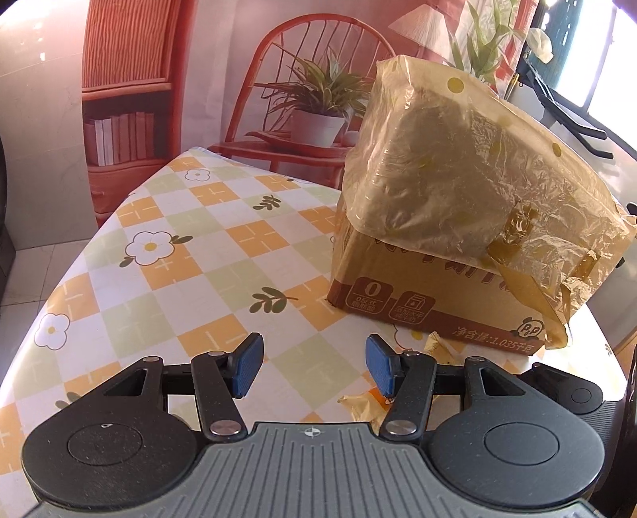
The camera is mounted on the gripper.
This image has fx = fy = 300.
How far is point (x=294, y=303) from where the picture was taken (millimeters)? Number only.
284

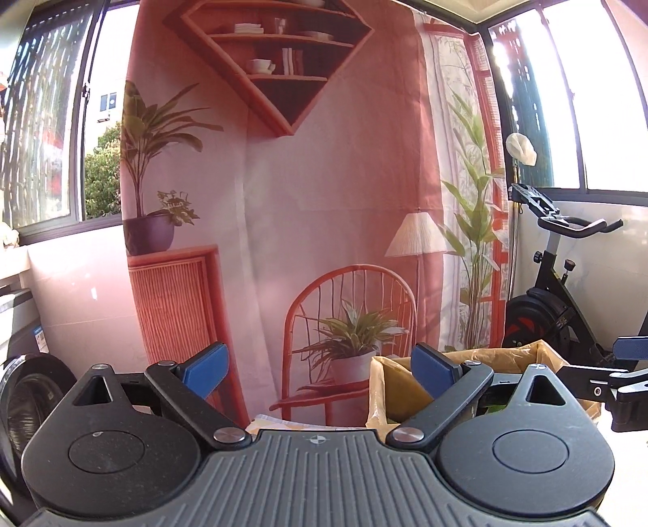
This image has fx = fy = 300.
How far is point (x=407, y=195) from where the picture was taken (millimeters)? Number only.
794

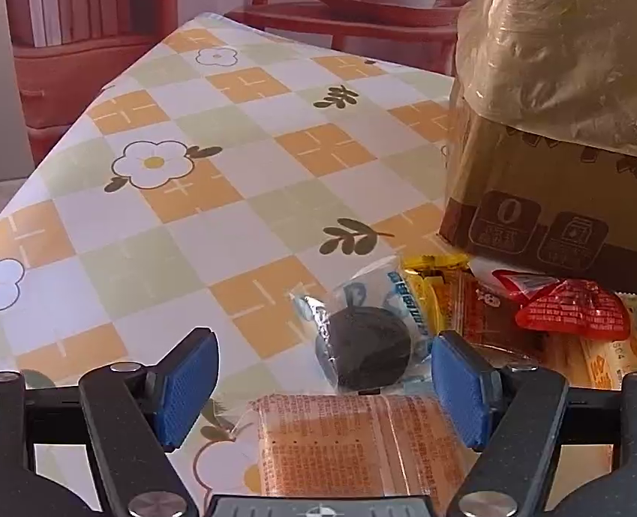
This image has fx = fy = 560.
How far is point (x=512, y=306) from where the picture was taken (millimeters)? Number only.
294

